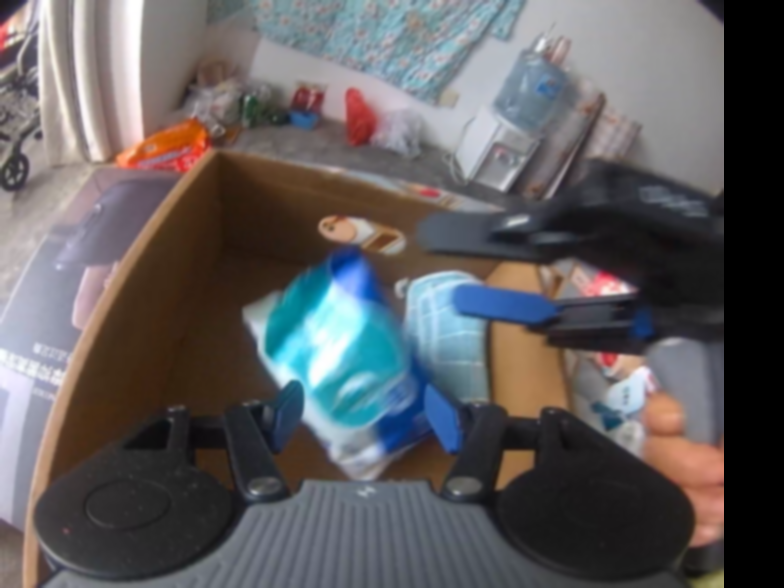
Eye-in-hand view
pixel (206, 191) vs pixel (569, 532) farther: pixel (206, 191)
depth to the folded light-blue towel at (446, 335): 27.1 cm
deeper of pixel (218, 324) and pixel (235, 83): pixel (235, 83)
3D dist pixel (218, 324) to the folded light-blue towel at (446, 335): 18.4 cm
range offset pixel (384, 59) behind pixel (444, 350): 105.9 cm
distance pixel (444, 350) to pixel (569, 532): 22.2 cm
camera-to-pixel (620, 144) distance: 133.3 cm
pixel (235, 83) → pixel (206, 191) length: 154.1 cm
